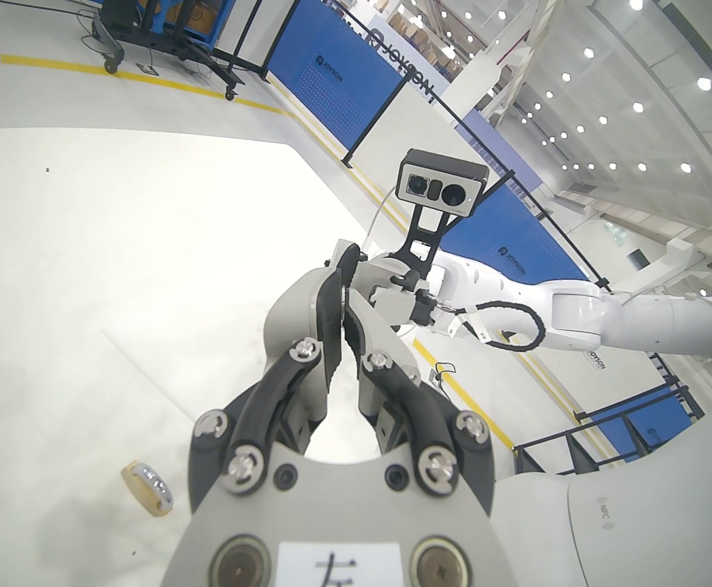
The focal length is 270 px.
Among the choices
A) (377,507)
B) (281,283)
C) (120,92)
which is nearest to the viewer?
(377,507)

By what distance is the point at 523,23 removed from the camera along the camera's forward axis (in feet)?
11.140

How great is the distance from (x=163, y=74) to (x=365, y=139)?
78.67 inches

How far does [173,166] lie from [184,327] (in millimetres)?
273

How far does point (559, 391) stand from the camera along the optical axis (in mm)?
3472

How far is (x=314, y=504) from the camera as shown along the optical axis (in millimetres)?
60

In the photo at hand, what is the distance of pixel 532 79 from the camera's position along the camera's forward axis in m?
4.580

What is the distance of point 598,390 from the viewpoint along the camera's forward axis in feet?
10.674

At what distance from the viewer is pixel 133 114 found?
137.5 centimetres

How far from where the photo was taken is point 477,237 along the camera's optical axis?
2.937 m

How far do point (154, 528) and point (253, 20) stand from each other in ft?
11.834

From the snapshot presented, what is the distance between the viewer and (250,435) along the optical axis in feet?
0.225

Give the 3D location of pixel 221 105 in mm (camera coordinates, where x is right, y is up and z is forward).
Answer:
(-992, 1504, 2041)

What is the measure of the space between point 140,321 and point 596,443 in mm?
4974

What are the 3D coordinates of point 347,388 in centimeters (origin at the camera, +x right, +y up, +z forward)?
(0.3, -14.2, 39.8)

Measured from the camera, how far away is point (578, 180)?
208.42 inches

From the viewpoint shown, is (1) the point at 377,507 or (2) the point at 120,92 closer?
(1) the point at 377,507

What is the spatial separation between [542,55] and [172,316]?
21.343 ft

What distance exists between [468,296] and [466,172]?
20.2cm

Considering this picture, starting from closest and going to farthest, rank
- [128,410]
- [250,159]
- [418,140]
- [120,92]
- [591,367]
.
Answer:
[128,410] → [250,159] → [120,92] → [418,140] → [591,367]

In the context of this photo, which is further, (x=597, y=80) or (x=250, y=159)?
(x=597, y=80)

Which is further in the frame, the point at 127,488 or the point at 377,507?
the point at 127,488

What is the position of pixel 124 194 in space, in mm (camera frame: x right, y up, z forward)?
(-277, 125, 319)
